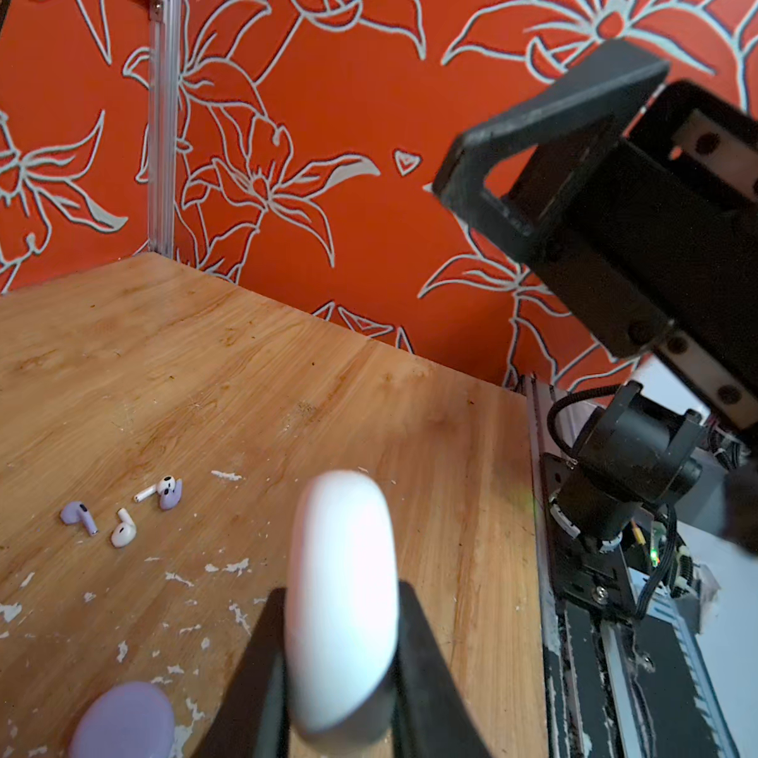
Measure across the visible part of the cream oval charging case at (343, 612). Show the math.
Actual size ≈ 1.9 cm
Endpoints: (285, 612), (398, 612)
Apparent size = 398 - 285 = 113 px
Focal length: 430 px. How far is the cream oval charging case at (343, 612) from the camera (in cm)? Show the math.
Distance from the camera = focal length · actual size / apparent size = 430 · 1.9 / 113 = 7.2 cm
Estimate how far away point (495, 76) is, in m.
0.583
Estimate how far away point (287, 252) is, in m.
0.793
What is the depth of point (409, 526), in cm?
39.8
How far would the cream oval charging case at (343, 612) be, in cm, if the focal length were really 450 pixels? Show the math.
Distance from the camera = focal length · actual size / apparent size = 450 · 1.9 / 113 = 7.6 cm
